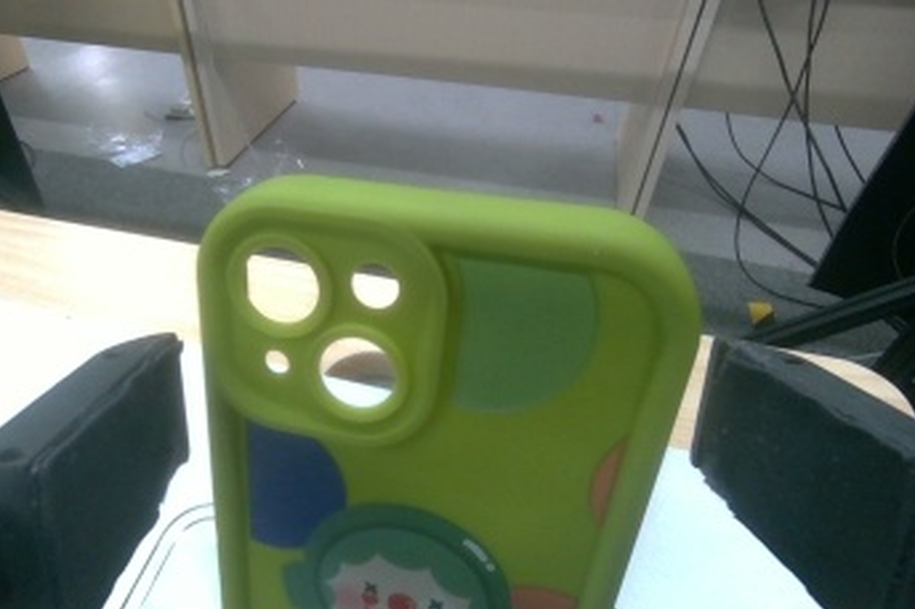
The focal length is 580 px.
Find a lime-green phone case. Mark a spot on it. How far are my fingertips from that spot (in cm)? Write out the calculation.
Where the fingertips would meet: at (431, 353), depth ≈ 11.2 cm
Lime-green phone case: at (434, 477), depth ≈ 10.0 cm
Ahead = object depth − fingertip depth = 10.0 − 11.2 = -1.2 cm
Right of the fingertips ≈ 0.0 cm
Down from the fingertips ≈ 2.1 cm
Distance = √(ahead² + right² + down²) = √((-1.2)² + 0.0² + 2.1²) = 2.4 cm
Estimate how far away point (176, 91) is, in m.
2.124
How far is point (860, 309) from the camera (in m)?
0.981
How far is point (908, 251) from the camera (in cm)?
102.2
